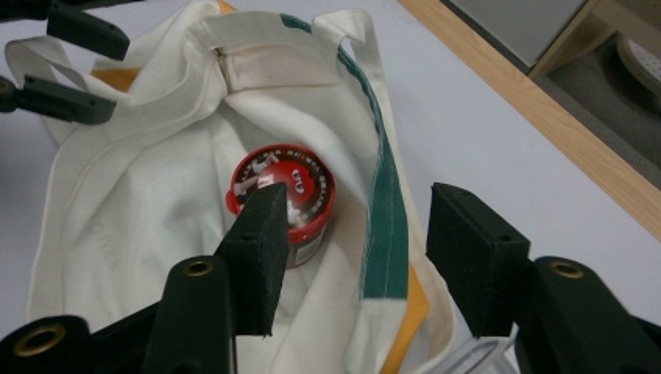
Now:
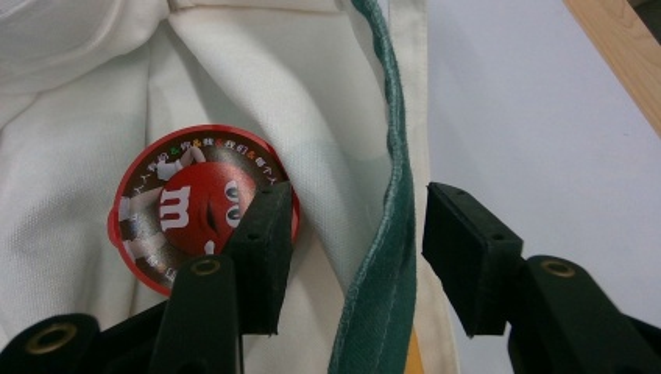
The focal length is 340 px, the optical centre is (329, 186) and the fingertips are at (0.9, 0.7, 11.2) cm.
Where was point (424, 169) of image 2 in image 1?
[403, 177]
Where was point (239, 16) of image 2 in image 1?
[272, 92]
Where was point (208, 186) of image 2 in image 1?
[282, 173]
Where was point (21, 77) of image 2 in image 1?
[147, 134]
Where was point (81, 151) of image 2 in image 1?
[186, 176]
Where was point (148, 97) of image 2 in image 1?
[212, 148]
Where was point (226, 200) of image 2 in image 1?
[293, 179]
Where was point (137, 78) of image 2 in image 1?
[205, 137]
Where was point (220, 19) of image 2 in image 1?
[260, 95]
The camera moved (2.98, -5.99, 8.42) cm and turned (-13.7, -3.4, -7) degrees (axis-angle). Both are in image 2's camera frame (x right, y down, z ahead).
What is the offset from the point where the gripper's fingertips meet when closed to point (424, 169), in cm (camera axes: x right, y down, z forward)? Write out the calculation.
Match in image 1: (403, 177)
Lens distortion: small
With the camera's turn undone = (403, 177) rotated by (13.7, 3.4, 7) degrees = (433, 104)
Disparity in y = 104 - 169 = -65 px
Pixels from centre = 104 - 186 = -82 px
Depth = (focal length × move down - pixels from centre × move ahead) / disparity = (340 × (-5.99) - (-82) × 8.42) / (-65) = (-2036.6 - (-690.44)) / (-65) = -1346.16 / (-65) = 20.7 cm
Right of the camera = (x - centre x) × depth / focal length = (424 - 329) × 20.7 / 340 = 5.8 cm
Down from the camera = (y - centre y) × depth / focal length = (169 - 186) × 20.7 / 340 = -1.0 cm
From the fingertips = (right, down, depth) - fingertips = (5.8, -1.0, 20.7) - (0.9, 0.7, 11.2) = (4.9, -1.7, 9.5) cm
Between the fingers? no
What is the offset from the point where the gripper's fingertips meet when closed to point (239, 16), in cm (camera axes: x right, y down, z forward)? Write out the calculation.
Match in image 1: (272, 92)
Lens distortion: small
With the camera's turn undone = (272, 92) rotated by (13.7, 3.4, 7) degrees = (306, -8)
Disparity in x = 306 - 239 = 67 px
Pixels from centre = 306 - 329 = -23 px
Depth = (focal length × move right - pixels from centre × move ahead) / disparity = (340 × 2.98 - (-23) × 8.42) / 67 = (1013.2 - (-193.66)) / 67 = 1206.86 / 67 = 18.0 cm
Right of the camera = (x - centre x) × depth / focal length = (239 - 329) × 18.0 / 340 = -4.8 cm
Down from the camera = (y - centre y) × depth / focal length = (16 - 186) × 18.0 / 340 = -9.0 cm
From the fingertips = (right, down, depth) - fingertips = (-4.8, -9.0, 18.0) - (0.9, 0.7, 11.2) = (-5.7, -9.7, 6.8) cm
Between the fingers? no
